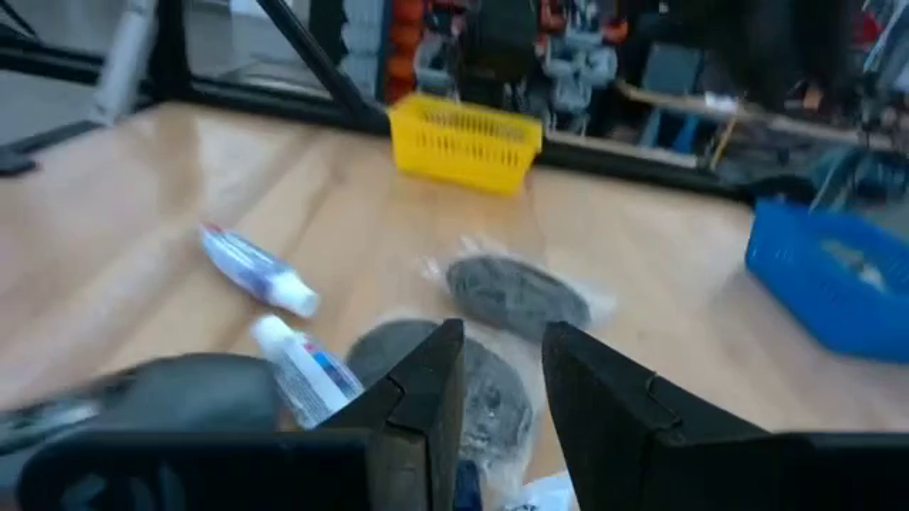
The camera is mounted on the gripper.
Question: For the yellow bin at pixel (469,144), give the up-or-down offset from the gripper's boresight in the wrist image.
Answer: up by 0.4 cm

Question: how far is the blue bin at pixel (854,314) off the gripper centerline, left or right?
Answer: right by 25.5 cm

Question: I want to know how far the blue bin at pixel (854,314) is from the camera.
Answer: 30.9 cm

Question: Distance from the jaw tips to the yellow bin at pixel (469,144) along the approach axis?
Answer: 35.7 cm

